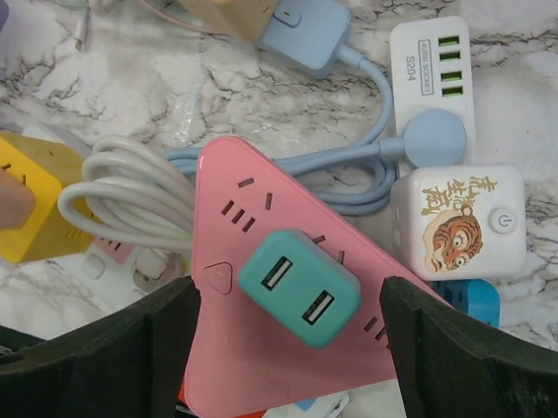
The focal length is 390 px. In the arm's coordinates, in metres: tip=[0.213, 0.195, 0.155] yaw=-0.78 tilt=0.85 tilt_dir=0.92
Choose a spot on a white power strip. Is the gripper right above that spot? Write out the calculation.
White power strip: at (431, 50)
Going straight down, the gripper lands at: (289, 286)
Gap right in the image ≈ 0.071 m
Gap up in the image ≈ 0.133 m
Image right, in the arm's axes = (cos(yaw), sin(yaw)) = (cos(-0.78), sin(-0.78)) = (0.711, -0.703)
Image up, in the arm's axes = (-sin(yaw), cos(yaw)) = (0.703, 0.711)
Move = gap right · image right + gap up · image up = 0.071 · (0.711, -0.703) + 0.133 · (0.703, 0.711) = (0.144, 0.045) m
Target = tip + move = (0.213, 0.195) + (0.144, 0.045) = (0.357, 0.240) m
Length of the move = √(0.144² + 0.045²) = 0.151 m
Lined up (within 0.02 m)? 0.151 ≥ 0.02, so no
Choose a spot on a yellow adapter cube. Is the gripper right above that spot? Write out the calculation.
Yellow adapter cube: at (46, 167)
Going straight down, the gripper lands at: (289, 286)
Gap right in the image ≈ -0.152 m
Gap up in the image ≈ 0.059 m
Image right, in the arm's axes = (cos(yaw), sin(yaw)) = (cos(-0.78), sin(-0.78)) = (0.711, -0.703)
Image up, in the arm's axes = (-sin(yaw), cos(yaw)) = (0.703, 0.711)
Move = gap right · image right + gap up · image up = -0.152 · (0.711, -0.703) + 0.059 · (0.703, 0.711) = (-0.067, 0.149) m
Target = tip + move = (0.213, 0.195) + (-0.067, 0.149) = (0.146, 0.344) m
Length of the move = √((-0.067)² + 0.149²) = 0.163 m
Lined up (within 0.02 m)? 0.163 ≥ 0.02, so no
